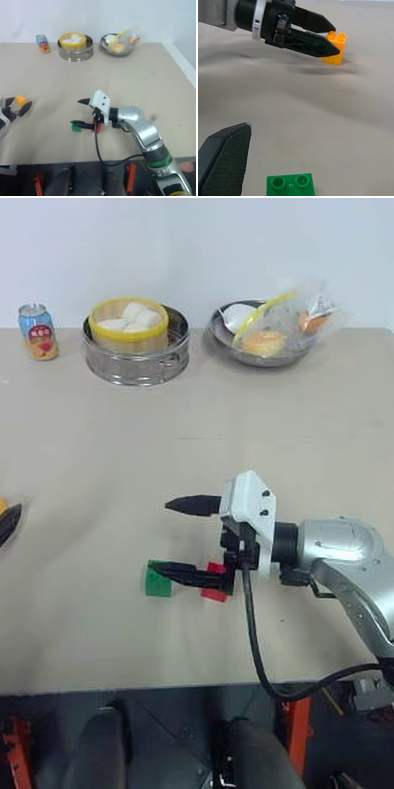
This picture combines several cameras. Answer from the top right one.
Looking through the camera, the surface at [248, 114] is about 24.4 centimeters away.
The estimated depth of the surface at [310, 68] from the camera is 32.4 centimeters.
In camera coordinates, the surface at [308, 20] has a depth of 33.1 centimeters.
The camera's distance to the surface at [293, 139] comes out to 21.6 centimeters.
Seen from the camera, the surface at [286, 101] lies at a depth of 26.0 centimeters.
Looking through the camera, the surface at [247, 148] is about 9.8 centimeters away.
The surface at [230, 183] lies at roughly 7.5 centimeters from the camera.
